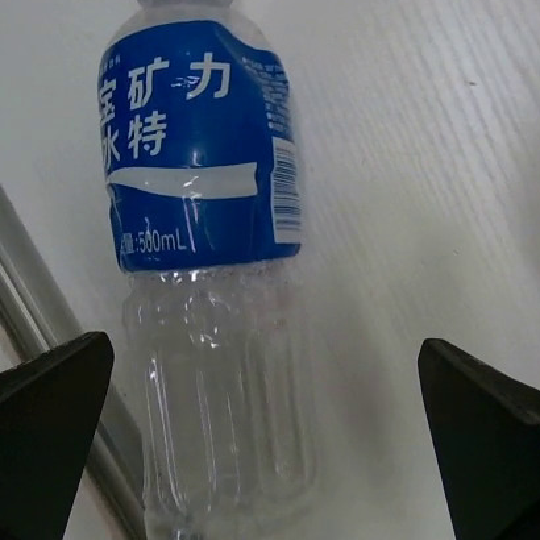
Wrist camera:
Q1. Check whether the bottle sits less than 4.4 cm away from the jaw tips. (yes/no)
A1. Yes.

